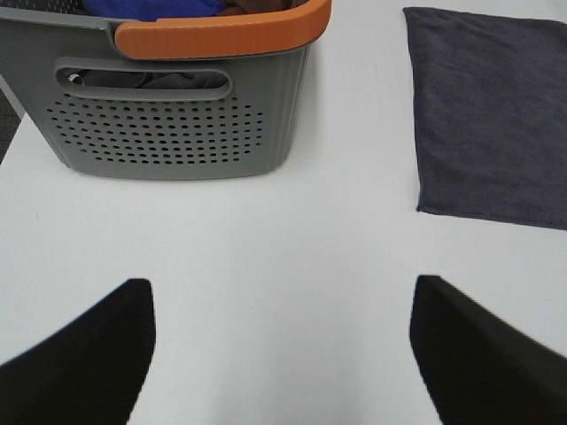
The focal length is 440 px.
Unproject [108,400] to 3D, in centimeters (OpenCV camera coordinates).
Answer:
(-3.6, 4.3, 9.2)

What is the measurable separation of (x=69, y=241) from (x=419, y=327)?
1.173 feet

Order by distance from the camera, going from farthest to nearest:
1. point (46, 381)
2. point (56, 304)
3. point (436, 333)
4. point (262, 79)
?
1. point (56, 304)
2. point (262, 79)
3. point (436, 333)
4. point (46, 381)

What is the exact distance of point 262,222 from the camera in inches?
16.41

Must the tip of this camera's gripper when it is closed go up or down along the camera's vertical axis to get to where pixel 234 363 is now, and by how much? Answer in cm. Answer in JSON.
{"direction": "down", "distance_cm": 10.2}

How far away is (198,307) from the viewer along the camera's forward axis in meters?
0.37

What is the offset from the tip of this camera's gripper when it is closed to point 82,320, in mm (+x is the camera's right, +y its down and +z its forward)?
(-42, -5, -28)

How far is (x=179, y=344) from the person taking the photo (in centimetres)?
35.1

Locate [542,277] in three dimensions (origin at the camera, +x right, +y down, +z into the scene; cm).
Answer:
(24.0, 7.8, 40.6)

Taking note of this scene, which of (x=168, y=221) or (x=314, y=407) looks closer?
(x=314, y=407)

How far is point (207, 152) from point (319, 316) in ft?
0.57

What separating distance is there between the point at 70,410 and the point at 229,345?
0.29 m

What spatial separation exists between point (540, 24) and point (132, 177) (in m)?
0.58

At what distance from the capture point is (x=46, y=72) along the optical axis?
0.991 feet

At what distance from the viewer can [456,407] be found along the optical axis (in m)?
0.10

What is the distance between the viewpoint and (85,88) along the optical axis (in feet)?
1.03

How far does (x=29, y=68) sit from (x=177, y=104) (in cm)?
10.0

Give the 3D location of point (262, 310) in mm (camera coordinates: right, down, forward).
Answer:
(-16, 99, 371)

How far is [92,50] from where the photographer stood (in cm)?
27.9

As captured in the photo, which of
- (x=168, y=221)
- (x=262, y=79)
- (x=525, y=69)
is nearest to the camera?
(x=262, y=79)

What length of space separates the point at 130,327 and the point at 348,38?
0.54 meters

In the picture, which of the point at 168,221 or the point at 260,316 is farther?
the point at 168,221

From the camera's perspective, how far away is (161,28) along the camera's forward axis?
26.4 centimetres

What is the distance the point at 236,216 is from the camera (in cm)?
41.8

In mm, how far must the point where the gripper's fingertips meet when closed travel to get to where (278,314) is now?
259

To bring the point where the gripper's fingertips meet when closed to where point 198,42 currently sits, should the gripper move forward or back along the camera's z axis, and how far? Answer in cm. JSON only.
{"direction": "forward", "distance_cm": 15.4}

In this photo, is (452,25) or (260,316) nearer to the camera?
(260,316)
